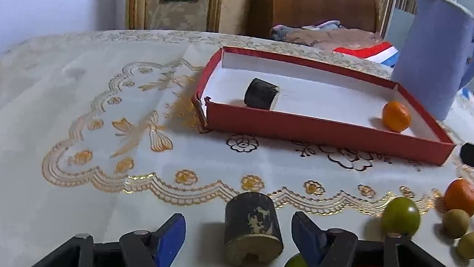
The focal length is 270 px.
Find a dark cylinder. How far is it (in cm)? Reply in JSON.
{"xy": [252, 235], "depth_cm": 13.0}
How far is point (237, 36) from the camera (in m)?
0.605
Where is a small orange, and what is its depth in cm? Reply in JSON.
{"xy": [395, 112], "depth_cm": 31.3}
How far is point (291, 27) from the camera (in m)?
1.256
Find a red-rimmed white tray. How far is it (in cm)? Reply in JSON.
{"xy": [327, 104], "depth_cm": 36.0}
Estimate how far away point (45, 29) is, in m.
0.631
